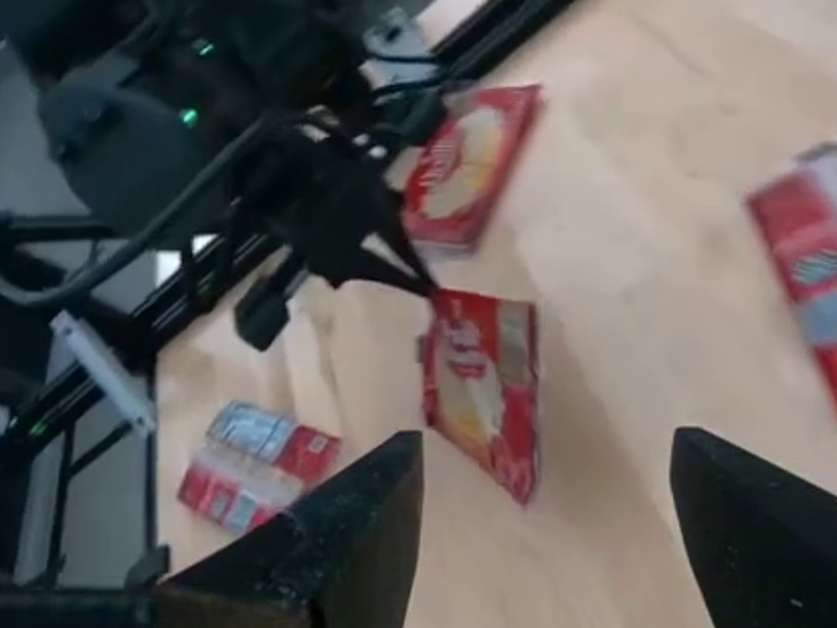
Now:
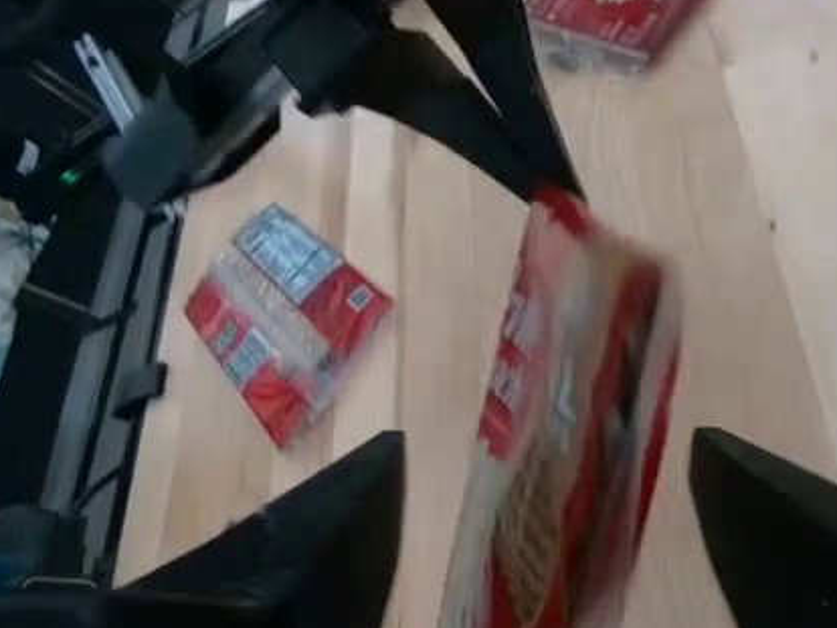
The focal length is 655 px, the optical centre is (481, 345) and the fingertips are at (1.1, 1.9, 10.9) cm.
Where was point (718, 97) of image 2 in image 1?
[515, 264]
